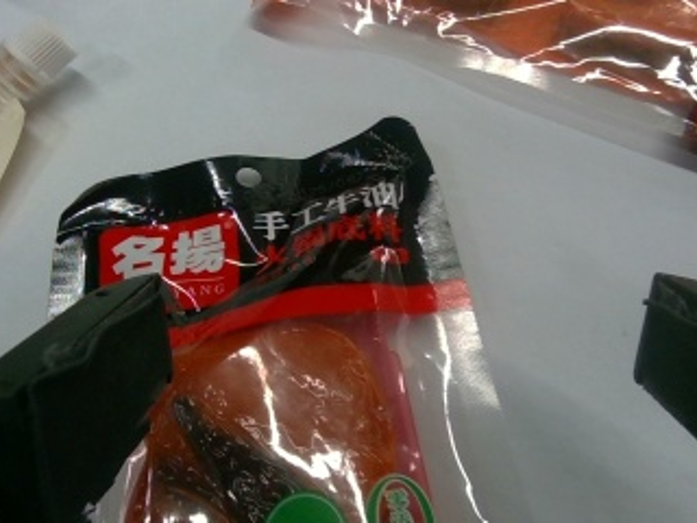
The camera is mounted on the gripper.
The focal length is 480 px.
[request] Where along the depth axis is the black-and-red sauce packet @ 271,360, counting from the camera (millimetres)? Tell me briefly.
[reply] The black-and-red sauce packet @ 271,360 appears at a camera distance of 122 millimetres.
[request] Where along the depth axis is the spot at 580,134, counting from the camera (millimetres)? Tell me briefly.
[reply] The spot at 580,134 appears at a camera distance of 163 millimetres.
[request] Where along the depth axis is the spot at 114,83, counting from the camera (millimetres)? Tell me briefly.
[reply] The spot at 114,83 appears at a camera distance of 194 millimetres.
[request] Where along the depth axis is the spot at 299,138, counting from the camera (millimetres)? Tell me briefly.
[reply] The spot at 299,138 appears at a camera distance of 173 millimetres.
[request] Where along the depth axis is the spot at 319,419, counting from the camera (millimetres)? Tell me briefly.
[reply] The spot at 319,419 appears at a camera distance of 117 millimetres.
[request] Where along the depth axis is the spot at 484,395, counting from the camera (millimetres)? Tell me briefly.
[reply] The spot at 484,395 appears at a camera distance of 127 millimetres.
